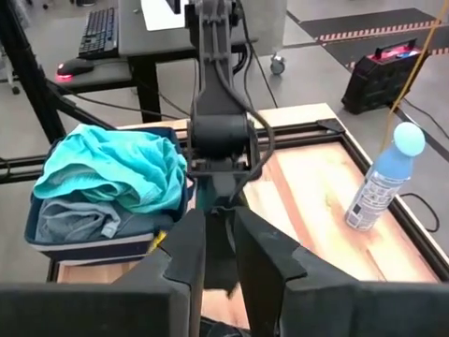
Sanity check: how long is the pale blue garment at (120, 165) really, in millimeters? Roughly is fine. Don't use digits.
Two hundred fifty-one millimetres
The keyboard or the pale blue garment at (120, 165): which one is farther away from the camera?
The keyboard
